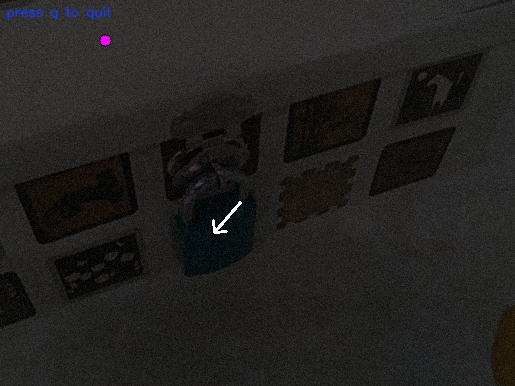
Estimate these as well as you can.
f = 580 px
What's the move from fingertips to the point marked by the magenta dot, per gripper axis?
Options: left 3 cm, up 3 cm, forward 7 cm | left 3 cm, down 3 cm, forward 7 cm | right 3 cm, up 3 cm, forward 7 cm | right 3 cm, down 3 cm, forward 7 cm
left 3 cm, up 3 cm, forward 7 cm
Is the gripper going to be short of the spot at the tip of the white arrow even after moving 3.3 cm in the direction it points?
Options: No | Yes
Yes
